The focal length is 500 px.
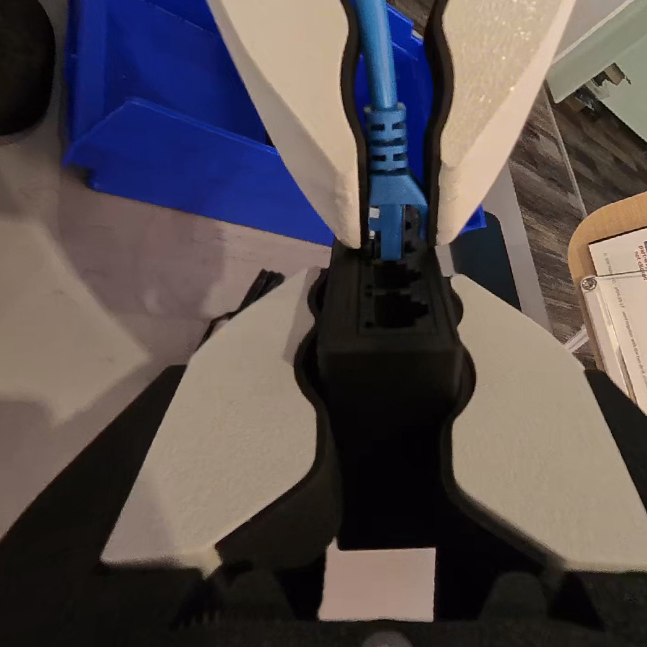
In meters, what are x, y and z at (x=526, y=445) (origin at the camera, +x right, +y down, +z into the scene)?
(0.032, 0.019, 0.074)

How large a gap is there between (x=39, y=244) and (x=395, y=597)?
0.32 metres

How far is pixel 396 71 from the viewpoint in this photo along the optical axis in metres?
0.50

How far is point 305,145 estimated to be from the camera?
0.325ft

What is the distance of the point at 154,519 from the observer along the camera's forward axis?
0.228ft

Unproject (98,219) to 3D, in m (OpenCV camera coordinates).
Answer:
(-0.137, -0.065, 0.333)

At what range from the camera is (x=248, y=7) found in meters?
0.09

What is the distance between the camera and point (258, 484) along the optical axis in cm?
7.2

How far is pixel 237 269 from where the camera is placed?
0.38m

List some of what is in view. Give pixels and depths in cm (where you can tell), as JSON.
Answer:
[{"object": "blue bin", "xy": [181, 109]}, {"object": "plug", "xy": [389, 174], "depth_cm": 9.9}, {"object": "black switch", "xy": [386, 373], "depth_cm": 8.1}]

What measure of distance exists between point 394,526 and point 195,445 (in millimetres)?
45

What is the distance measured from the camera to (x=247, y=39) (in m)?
0.09

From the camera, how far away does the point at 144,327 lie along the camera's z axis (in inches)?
12.79

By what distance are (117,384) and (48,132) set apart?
16.6 centimetres
